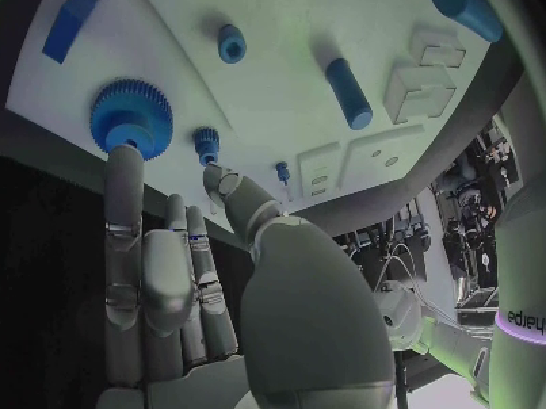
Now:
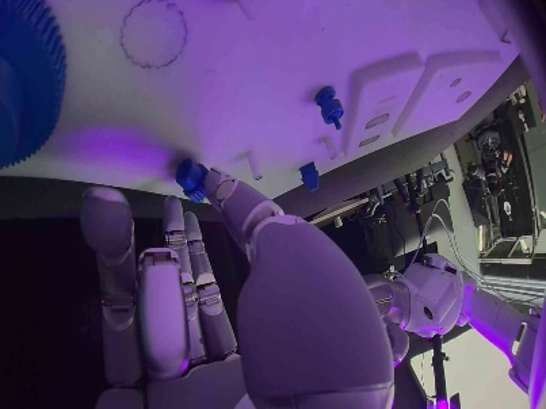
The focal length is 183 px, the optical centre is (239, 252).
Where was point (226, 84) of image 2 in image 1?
[229, 158]
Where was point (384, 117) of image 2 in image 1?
[323, 177]
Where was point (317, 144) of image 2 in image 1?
[281, 191]
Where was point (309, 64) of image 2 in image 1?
[270, 152]
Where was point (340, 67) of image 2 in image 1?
[287, 152]
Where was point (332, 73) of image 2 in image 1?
[283, 156]
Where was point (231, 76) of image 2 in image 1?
[232, 155]
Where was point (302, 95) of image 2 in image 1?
[267, 165]
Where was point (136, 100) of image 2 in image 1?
[189, 156]
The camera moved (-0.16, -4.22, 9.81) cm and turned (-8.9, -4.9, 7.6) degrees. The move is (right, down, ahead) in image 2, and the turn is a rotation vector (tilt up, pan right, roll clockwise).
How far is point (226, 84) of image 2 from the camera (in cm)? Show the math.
Same point in image 1: (229, 158)
Lens distortion: too large to triangulate
Depth ≈ 7.5 cm
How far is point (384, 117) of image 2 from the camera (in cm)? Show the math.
Same point in image 1: (323, 177)
Lens distortion: too large to triangulate
Depth ≈ 11.5 cm
